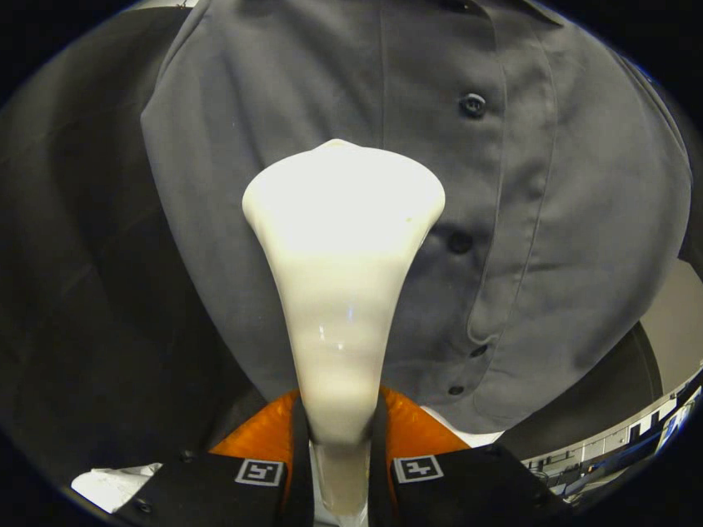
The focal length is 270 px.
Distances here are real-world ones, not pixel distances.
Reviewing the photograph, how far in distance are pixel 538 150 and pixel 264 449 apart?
233 mm

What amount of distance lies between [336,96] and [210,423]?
3.849ft

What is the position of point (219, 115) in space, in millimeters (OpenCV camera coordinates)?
(-88, -117, 138)

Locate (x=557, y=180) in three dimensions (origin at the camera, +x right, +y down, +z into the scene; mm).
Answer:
(146, -68, 136)

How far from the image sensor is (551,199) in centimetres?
14.5

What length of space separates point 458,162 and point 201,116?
0.573ft

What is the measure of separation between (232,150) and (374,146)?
0.094 metres

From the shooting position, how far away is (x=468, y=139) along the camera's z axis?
13.1 centimetres

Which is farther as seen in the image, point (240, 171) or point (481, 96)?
point (240, 171)

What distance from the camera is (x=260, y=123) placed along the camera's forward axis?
140 mm

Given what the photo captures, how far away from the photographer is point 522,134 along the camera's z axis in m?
0.124

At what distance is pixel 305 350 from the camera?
0.109 metres

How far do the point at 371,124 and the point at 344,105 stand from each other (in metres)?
0.021

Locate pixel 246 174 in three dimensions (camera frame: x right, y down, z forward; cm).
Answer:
(-7.0, -7.0, 16.2)

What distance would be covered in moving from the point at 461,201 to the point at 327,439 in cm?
16.6

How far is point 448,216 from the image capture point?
0.524ft

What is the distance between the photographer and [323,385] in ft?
0.333

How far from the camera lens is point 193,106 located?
131mm

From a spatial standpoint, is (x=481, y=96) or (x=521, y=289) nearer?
(x=481, y=96)

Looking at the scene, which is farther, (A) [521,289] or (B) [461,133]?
(A) [521,289]

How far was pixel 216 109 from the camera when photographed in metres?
0.135
